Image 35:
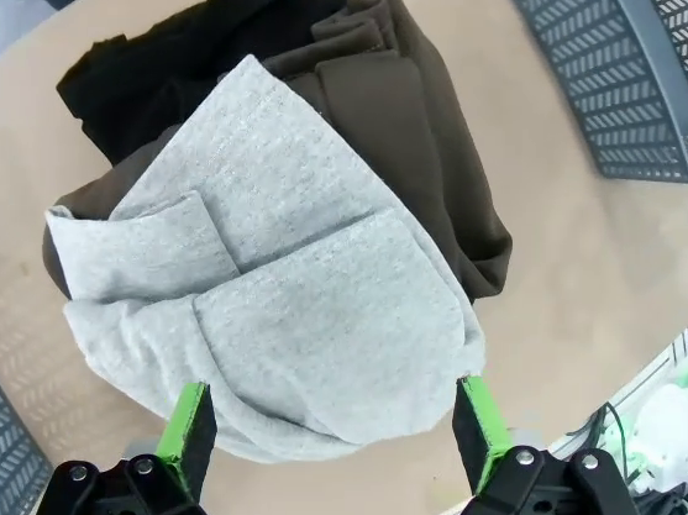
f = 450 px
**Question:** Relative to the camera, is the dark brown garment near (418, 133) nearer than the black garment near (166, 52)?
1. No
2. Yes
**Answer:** 2. Yes

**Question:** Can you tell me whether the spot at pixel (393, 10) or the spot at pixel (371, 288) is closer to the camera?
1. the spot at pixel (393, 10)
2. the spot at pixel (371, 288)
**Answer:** 2. the spot at pixel (371, 288)

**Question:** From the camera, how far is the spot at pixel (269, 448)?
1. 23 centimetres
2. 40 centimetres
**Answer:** 1. 23 centimetres

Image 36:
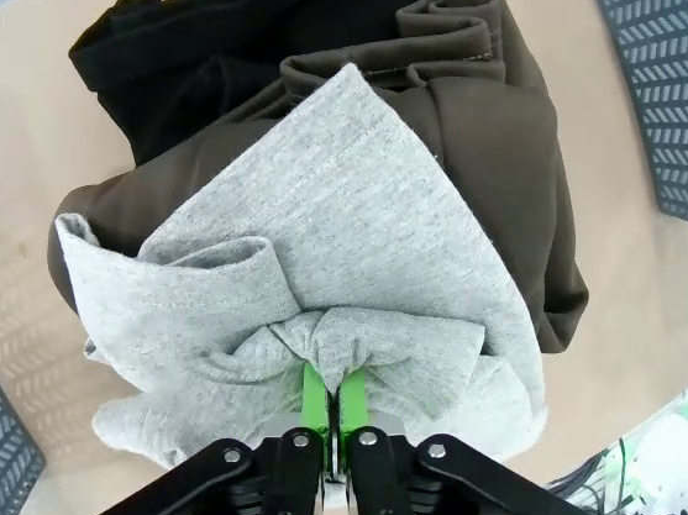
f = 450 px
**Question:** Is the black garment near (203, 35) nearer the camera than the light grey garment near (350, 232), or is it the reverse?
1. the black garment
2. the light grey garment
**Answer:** 2. the light grey garment

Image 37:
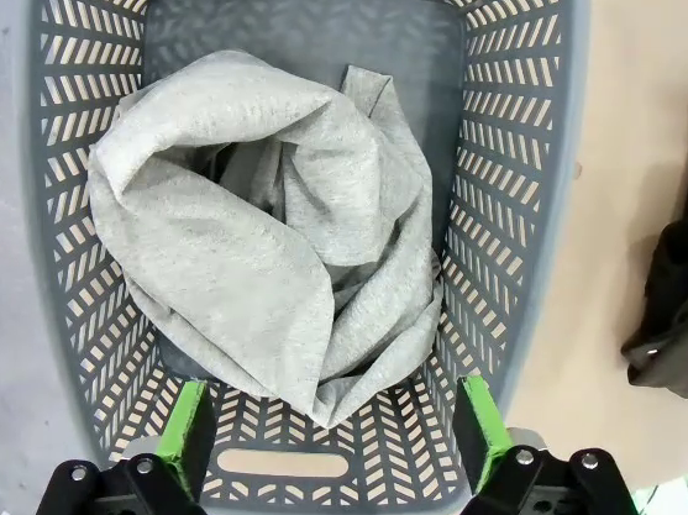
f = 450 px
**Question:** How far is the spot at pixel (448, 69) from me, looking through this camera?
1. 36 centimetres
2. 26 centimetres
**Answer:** 2. 26 centimetres

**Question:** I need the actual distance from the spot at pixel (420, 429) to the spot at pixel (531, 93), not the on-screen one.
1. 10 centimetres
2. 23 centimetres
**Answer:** 2. 23 centimetres

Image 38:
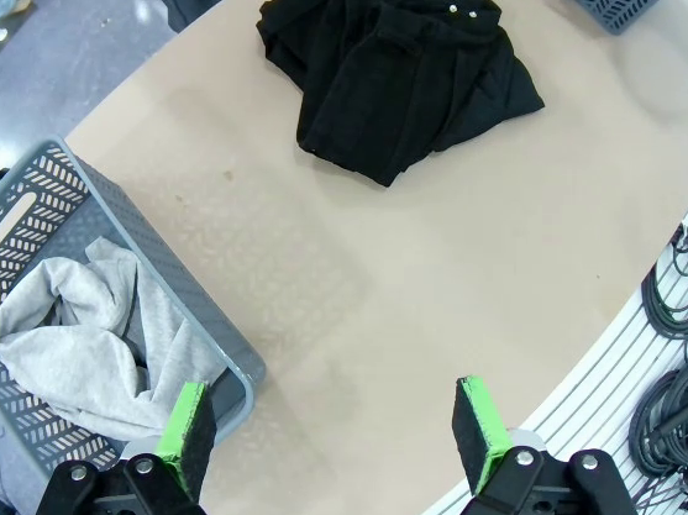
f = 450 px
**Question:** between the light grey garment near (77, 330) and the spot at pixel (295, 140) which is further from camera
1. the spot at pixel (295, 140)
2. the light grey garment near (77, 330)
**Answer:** 1. the spot at pixel (295, 140)

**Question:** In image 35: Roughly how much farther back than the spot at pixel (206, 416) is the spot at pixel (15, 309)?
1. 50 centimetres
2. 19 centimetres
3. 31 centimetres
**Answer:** 2. 19 centimetres

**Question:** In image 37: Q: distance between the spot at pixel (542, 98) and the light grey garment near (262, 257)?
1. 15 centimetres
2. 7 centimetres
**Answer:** 1. 15 centimetres

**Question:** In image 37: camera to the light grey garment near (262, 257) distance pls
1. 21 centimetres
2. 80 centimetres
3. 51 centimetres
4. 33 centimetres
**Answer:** 1. 21 centimetres

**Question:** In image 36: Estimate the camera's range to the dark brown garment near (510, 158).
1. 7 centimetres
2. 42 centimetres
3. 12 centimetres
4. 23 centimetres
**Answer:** 3. 12 centimetres

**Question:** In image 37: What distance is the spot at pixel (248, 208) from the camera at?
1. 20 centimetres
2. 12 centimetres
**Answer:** 1. 20 centimetres

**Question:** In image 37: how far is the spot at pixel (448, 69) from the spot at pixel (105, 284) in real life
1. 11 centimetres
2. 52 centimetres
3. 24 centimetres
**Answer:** 3. 24 centimetres

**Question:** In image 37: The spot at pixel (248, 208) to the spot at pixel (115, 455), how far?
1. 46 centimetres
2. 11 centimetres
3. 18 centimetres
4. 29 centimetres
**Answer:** 3. 18 centimetres

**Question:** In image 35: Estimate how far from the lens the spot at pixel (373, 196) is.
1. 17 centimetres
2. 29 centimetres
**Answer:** 1. 17 centimetres

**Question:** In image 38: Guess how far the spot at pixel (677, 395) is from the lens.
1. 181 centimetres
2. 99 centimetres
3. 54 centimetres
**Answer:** 3. 54 centimetres

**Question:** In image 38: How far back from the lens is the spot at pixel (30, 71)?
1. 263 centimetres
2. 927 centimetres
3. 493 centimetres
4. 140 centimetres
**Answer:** 4. 140 centimetres

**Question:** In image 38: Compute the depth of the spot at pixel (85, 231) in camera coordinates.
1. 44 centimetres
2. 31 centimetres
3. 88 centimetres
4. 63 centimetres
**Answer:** 1. 44 centimetres

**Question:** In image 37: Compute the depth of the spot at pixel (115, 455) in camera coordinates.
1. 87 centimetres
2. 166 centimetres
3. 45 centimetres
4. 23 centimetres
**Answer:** 4. 23 centimetres

